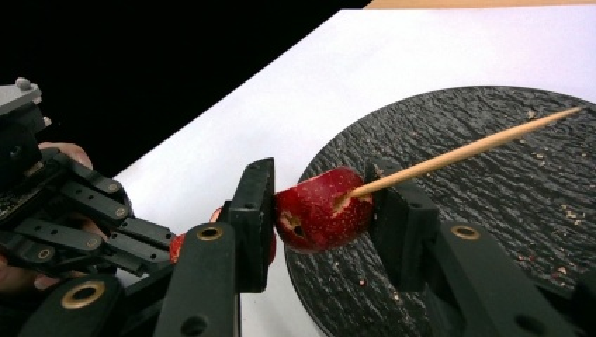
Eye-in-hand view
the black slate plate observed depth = 16.9 centimetres
